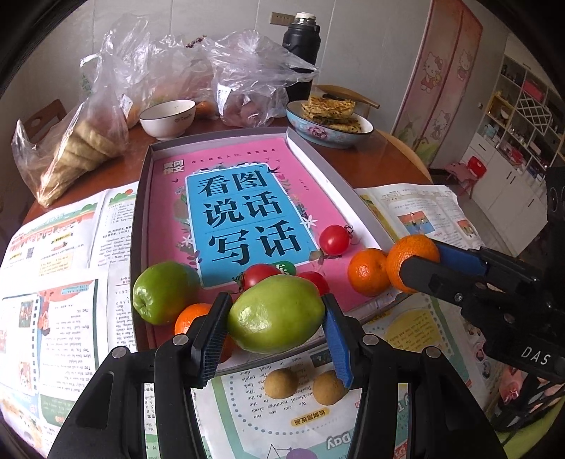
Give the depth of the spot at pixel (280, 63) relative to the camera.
Approximately 0.331 meters.
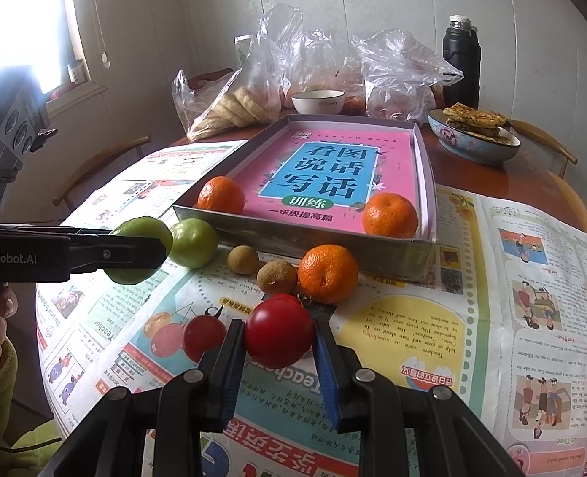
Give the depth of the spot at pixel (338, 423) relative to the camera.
Approximately 0.062 meters.
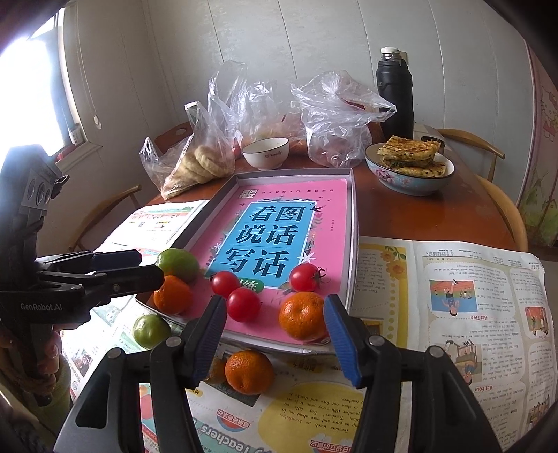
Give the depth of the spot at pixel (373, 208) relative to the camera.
Approximately 0.305 meters.
